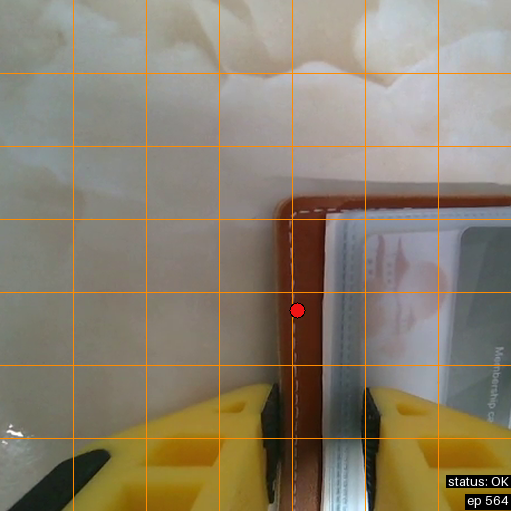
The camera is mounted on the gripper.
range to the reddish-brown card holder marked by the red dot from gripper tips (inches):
1
